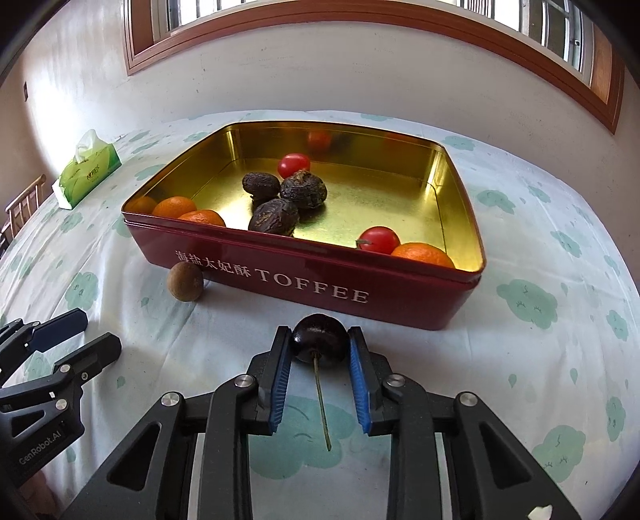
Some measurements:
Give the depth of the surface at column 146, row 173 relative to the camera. 279 mm.
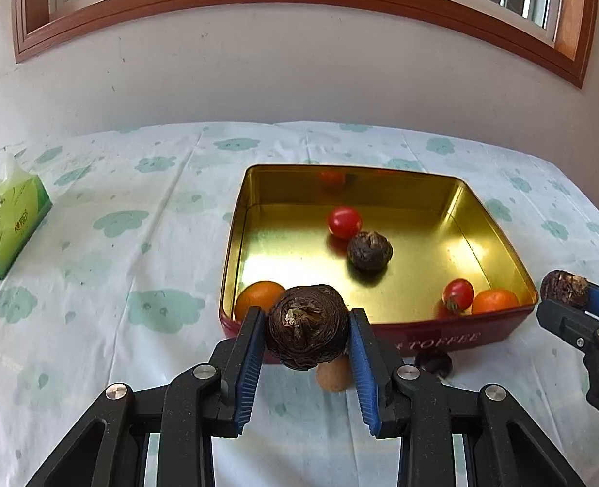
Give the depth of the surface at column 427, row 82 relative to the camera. 540 mm.
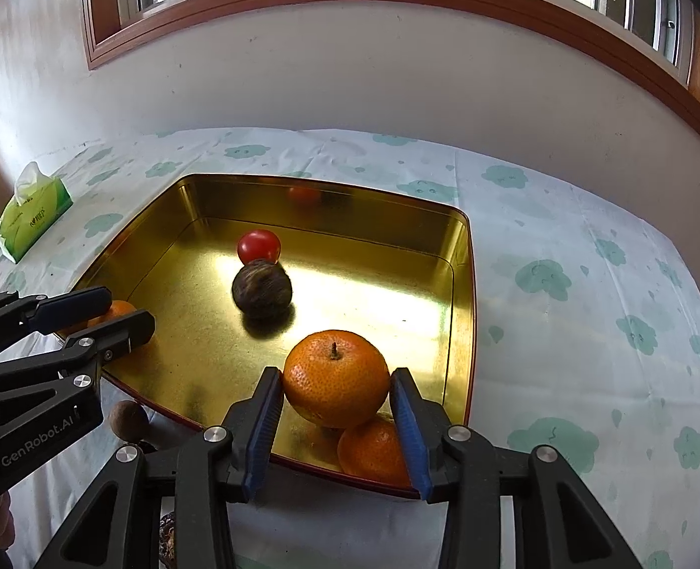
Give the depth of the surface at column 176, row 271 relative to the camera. 219 mm.
